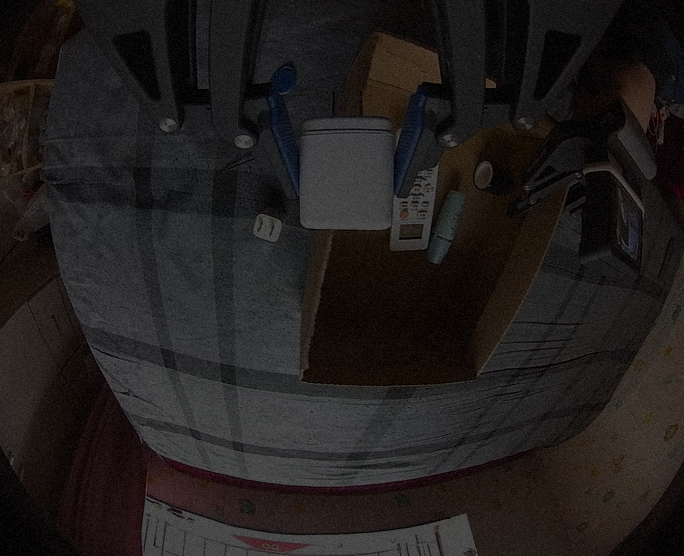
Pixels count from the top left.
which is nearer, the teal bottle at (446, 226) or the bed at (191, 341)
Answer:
the teal bottle
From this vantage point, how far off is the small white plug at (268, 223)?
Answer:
26.2 cm
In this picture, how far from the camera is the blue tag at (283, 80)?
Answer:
21.6 cm
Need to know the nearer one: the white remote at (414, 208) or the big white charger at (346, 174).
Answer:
the big white charger
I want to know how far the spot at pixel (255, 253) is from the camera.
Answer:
29.9 cm
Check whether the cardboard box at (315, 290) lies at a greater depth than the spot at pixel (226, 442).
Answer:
nope
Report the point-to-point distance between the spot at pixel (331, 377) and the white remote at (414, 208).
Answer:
19.6 cm
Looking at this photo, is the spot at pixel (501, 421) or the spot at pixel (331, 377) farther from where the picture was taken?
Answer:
the spot at pixel (501, 421)
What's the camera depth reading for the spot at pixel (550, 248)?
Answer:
33.7 cm
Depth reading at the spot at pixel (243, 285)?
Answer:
31.5 cm
